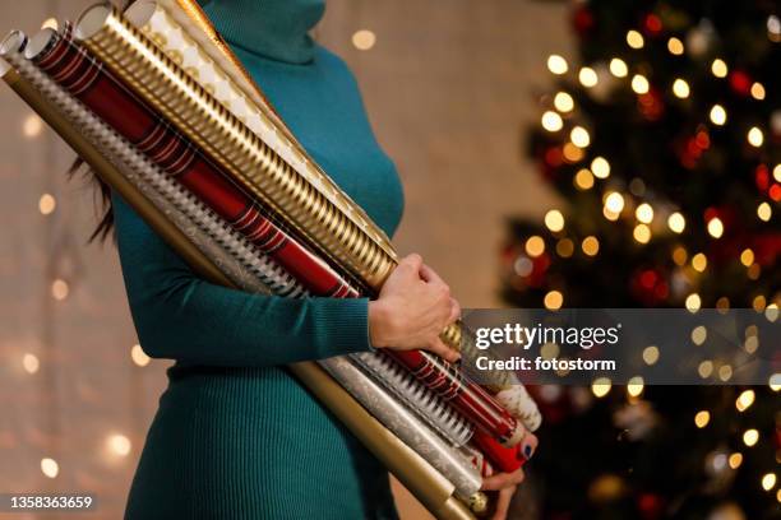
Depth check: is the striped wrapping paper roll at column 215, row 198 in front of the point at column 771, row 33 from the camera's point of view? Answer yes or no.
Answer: Yes
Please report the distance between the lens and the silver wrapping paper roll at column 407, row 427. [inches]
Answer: 62.5 in.
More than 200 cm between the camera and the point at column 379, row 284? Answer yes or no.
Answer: No
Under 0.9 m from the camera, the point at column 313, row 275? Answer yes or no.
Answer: No
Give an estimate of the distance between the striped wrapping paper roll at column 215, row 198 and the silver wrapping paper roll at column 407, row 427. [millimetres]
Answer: ~355 mm
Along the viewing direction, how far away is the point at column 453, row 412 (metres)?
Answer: Roughly 1.631 m.
